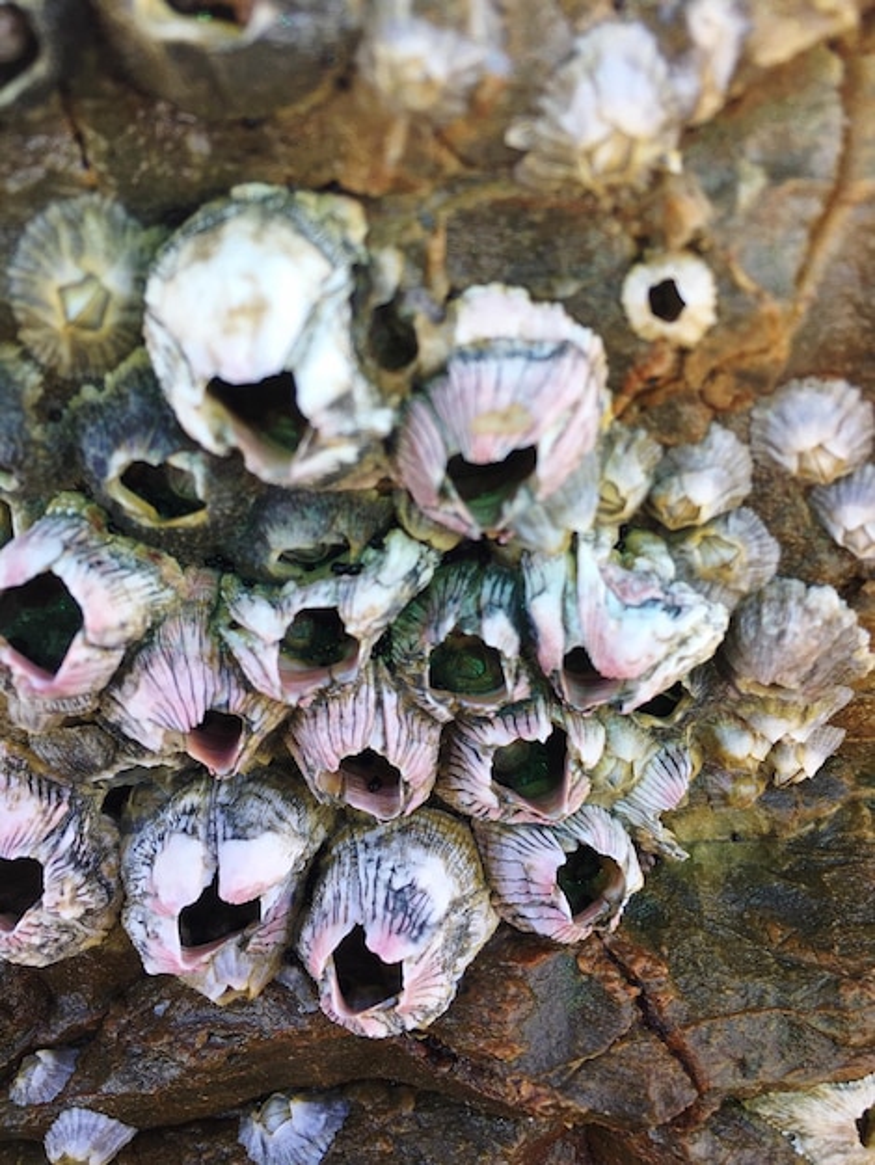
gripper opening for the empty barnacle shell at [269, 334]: 2.0 cm.
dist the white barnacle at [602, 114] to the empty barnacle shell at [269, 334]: 3.9 cm.
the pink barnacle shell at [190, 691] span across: 1.6 cm.
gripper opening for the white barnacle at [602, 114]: 1.8 cm.
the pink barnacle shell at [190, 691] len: 2.4 cm.
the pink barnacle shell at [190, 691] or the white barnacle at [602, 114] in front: The white barnacle.
